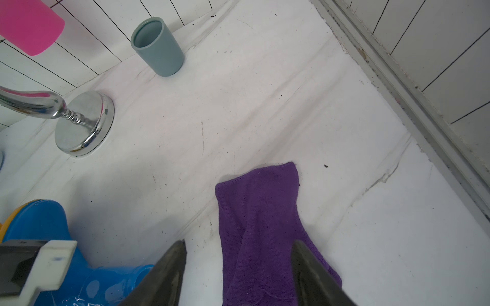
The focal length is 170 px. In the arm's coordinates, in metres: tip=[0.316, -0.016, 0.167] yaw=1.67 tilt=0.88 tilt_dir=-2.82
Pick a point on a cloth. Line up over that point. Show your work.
Cloth: pixel (259, 225)
Where the gripper would land: (267, 238)
Offset right in the image: about -0.010 m
Offset up in the image: about 0.014 m
Image right, in the arm's axes = (cos(yaw), sin(yaw)) = (cos(1.67), sin(1.67)) = (-0.099, 0.995)
Image up, in the arm's axes = (-sin(yaw), cos(yaw)) = (-0.995, -0.099)
Move = offset right * image right + offset up * image up = -0.010 * (-0.099, 0.995) + 0.014 * (-0.995, -0.099) = (-0.013, -0.011) m
Goal = tip + move = (0.316, -0.016) + (-0.013, -0.011) = (0.303, -0.027) m
Distance to move = sqrt((-0.013)^2 + (-0.011)^2) = 0.017 m
Lined up before the move (within 0.02 m)? 0.017 < 0.02, so yes
